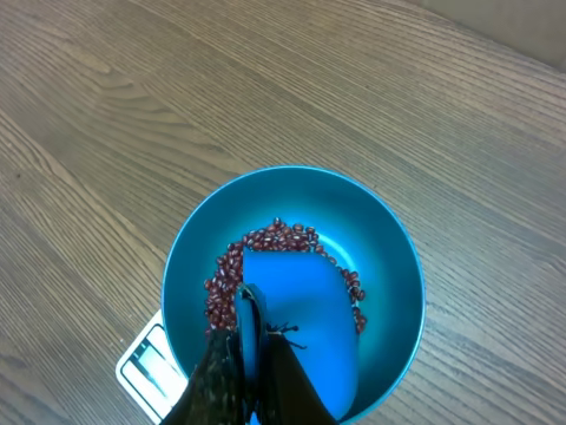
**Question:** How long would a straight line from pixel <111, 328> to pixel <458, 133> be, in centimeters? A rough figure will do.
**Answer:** Estimated: 38 centimeters.

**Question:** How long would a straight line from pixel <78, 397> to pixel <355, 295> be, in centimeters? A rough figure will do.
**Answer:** Estimated: 27 centimeters.

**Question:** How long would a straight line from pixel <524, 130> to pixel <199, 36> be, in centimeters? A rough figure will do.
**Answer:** Estimated: 35 centimeters.

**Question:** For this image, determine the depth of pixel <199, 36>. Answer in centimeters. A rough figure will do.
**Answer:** It's about 44 centimeters away.

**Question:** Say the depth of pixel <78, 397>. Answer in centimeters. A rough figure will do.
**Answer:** Estimated at 34 centimeters.

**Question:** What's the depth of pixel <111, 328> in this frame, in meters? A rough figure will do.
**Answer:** Around 0.35 meters.

